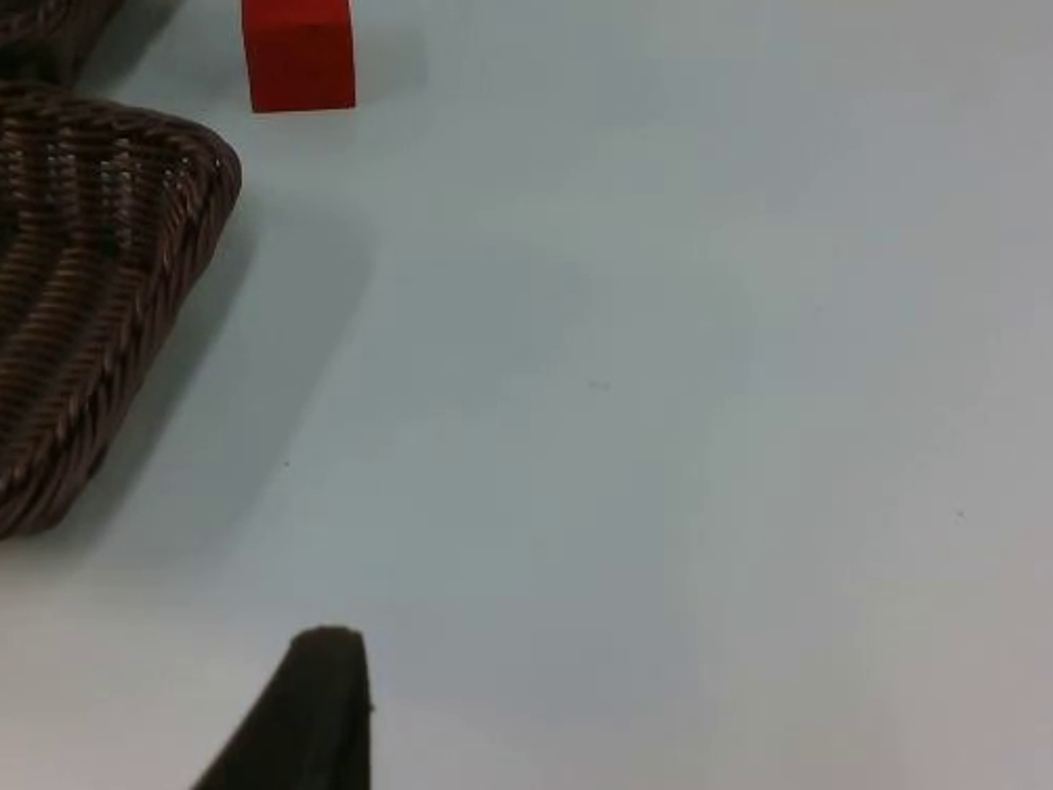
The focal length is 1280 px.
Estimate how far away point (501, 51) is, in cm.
62.9
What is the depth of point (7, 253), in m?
0.519
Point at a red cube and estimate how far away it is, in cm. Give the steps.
Position in the image: (295, 1)
Edges: (245, 38), (352, 32)
Span in pixels = sqrt((352 - 245)^2 + (38 - 32)^2) = 107 px
True span: about 4.7 cm
Distance = focal length * true span / span in pixels = 1280 * 4.7 / 107 = 56.2 cm
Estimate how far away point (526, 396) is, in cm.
48.9
